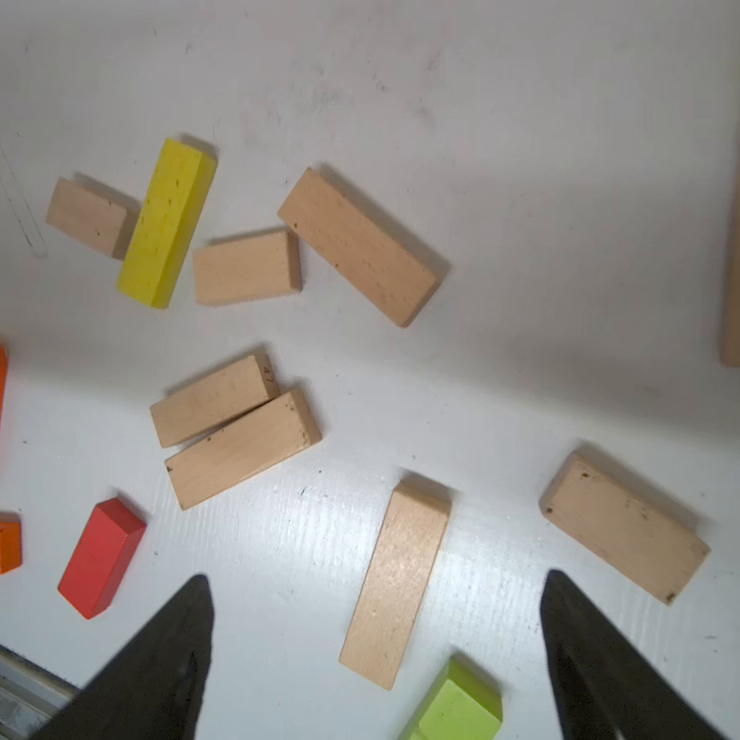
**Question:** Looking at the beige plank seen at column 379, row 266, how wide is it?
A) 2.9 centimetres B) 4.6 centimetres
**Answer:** A) 2.9 centimetres

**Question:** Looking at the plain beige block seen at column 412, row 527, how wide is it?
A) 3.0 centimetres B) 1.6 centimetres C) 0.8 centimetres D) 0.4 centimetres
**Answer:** A) 3.0 centimetres

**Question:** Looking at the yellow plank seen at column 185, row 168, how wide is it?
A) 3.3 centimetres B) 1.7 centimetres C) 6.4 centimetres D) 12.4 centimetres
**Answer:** A) 3.3 centimetres

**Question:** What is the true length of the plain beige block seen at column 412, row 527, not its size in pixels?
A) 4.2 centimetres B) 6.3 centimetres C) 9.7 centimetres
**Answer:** C) 9.7 centimetres

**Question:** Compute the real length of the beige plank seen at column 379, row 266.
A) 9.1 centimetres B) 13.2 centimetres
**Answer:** A) 9.1 centimetres

